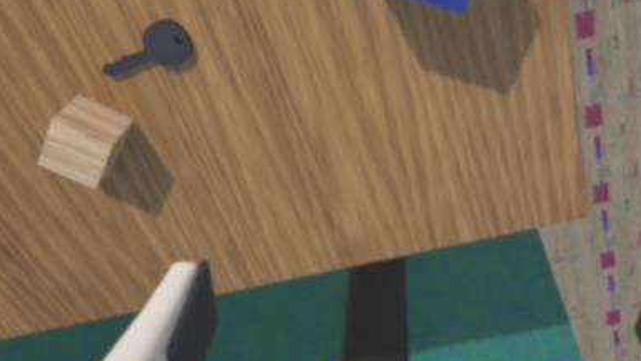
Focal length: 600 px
**Question:** For my depth test, please say which of the key at (156, 49) and pixel (344, 291) is the farther object.
(1) the key at (156, 49) (2) pixel (344, 291)
**Answer:** 2

**Question:** Camera-to-pixel (461, 289) range?
(1) 0.75 m (2) 0.52 m
**Answer:** 1

**Question:** State how much farther from the camera pixel (264, 296) is than pixel (131, 259).
(1) 0.87 m (2) 0.51 m (3) 0.17 m (4) 0.29 m
**Answer:** 2

**Question:** Any idea how far the cube at (84, 141) is from pixel (131, 259)?
(1) 0.06 m (2) 0.10 m
**Answer:** 2

**Question:** Which of the two, pixel (17, 203) or pixel (529, 248), is further from the camera?
(1) pixel (529, 248) (2) pixel (17, 203)
**Answer:** 1

**Question:** How far off is the cube at (84, 141) from whoever took this picture?
(1) 0.64 m (2) 0.29 m
**Answer:** 2

**Question:** Depth to pixel (451, 198), please.
(1) 0.15 m (2) 0.32 m
**Answer:** 2

**Question:** How far would I have to move to get from the key at (156, 49) to pixel (461, 289) in a straight line?
(1) 0.32 m (2) 0.56 m (3) 0.99 m (4) 1.74 m
**Answer:** 2

